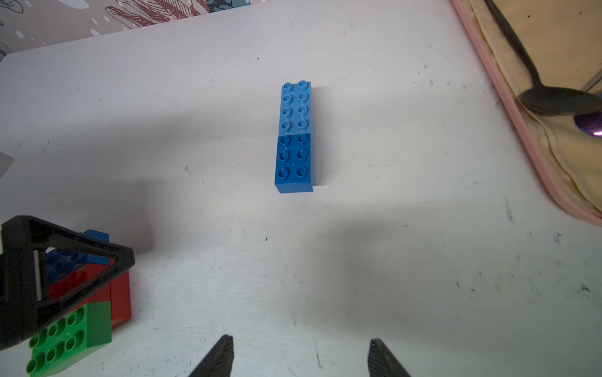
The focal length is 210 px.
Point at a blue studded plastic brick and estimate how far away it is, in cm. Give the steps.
Pixel: (295, 98)
Edge pixels: (280, 108), (311, 107)
Apparent size = sqrt((311 - 280)**2 + (108 - 107)**2) = 31 px
Physical size ~ 2.9 cm
Distance = focal length * physical size / apparent size = 210 * 2.9 / 31 = 19.6 cm
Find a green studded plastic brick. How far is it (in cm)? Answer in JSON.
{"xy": [78, 334], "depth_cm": 15.7}
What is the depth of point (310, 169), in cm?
17.2
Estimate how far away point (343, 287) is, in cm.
17.0
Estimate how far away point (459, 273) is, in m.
0.159
